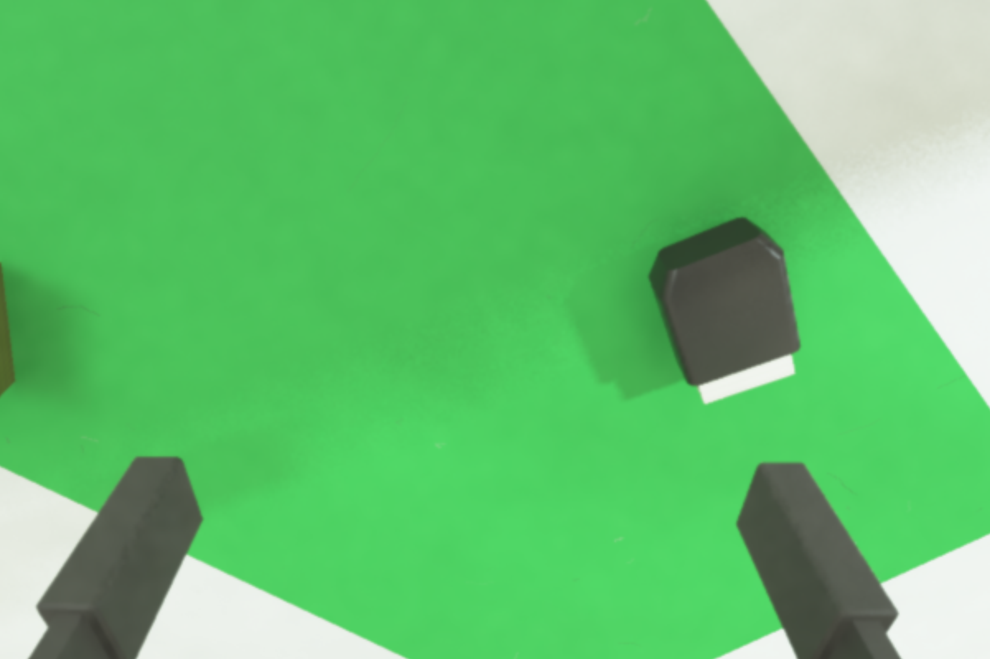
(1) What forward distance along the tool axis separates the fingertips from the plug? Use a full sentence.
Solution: Along where the gripper points, the separation between its tips and the plug is 5.3 cm.
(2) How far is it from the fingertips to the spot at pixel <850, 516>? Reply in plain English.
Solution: Distance from the fingertips to the spot at pixel <850, 516>: 17.3 cm.
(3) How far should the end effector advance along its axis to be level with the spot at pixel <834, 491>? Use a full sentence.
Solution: Projected onto the approach axis, the distance from the fingertips to the spot at pixel <834, 491> comes to 7.2 cm.
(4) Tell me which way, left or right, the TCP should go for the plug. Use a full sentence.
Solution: Relative to the end effector, the plug falls on the right.
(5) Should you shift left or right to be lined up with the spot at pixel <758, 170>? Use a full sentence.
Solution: The spot at pixel <758, 170> is positioned to the gripper's right.
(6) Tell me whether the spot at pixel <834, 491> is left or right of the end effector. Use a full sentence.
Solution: The spot at pixel <834, 491> lies to the gripper's right.
